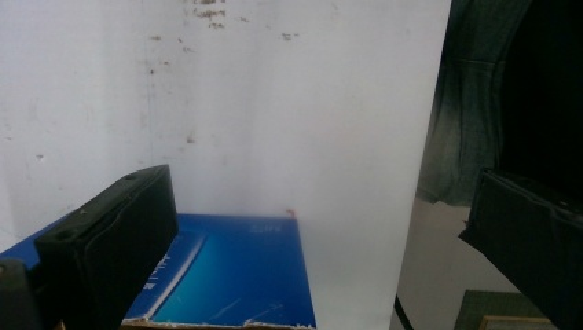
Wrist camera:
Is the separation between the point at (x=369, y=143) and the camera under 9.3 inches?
No.
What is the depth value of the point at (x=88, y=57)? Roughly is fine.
About 11 inches.
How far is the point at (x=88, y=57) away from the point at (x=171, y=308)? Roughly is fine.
About 10 inches.
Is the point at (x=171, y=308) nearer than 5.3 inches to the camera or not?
No.
